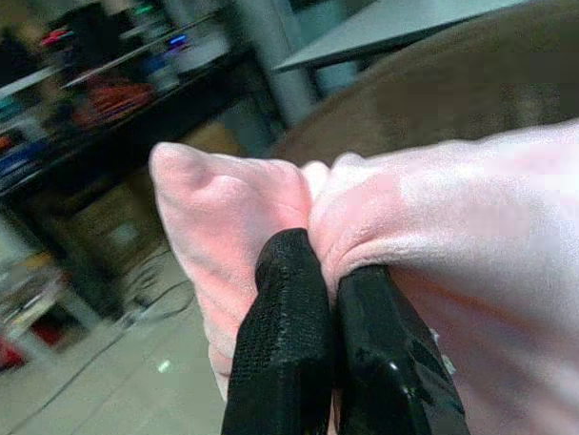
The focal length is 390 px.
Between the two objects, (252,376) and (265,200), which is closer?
(252,376)

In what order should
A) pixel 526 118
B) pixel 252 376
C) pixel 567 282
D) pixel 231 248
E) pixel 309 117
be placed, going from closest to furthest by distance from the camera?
pixel 252 376, pixel 567 282, pixel 231 248, pixel 526 118, pixel 309 117

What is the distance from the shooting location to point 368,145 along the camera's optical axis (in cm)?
59.8

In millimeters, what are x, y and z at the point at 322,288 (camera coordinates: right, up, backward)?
(6, -13, -69)

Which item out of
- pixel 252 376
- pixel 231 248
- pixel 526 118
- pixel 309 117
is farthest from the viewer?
pixel 309 117

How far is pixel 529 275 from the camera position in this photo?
3.05 inches

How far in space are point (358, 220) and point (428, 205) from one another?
0.013 metres

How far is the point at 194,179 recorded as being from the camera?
10.2 centimetres

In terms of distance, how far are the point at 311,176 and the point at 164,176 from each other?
4.4 centimetres

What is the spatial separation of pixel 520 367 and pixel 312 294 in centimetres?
6.2

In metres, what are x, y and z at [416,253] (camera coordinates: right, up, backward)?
(0.024, -0.007, -0.071)

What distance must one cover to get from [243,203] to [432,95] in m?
0.527

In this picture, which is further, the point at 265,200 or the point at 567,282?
the point at 265,200

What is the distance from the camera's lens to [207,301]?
11.0 centimetres

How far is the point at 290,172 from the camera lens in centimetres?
12.0

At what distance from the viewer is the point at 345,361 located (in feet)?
0.208

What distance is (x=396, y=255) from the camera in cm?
7.1

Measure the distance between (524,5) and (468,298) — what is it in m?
0.604

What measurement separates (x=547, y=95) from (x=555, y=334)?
0.496 metres

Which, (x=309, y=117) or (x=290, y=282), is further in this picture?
(x=309, y=117)

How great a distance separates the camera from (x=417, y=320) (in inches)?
2.54

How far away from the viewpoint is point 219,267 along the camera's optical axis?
106 millimetres

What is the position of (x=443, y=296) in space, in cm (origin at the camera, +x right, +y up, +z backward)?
(3.2, -1.6, -7.9)
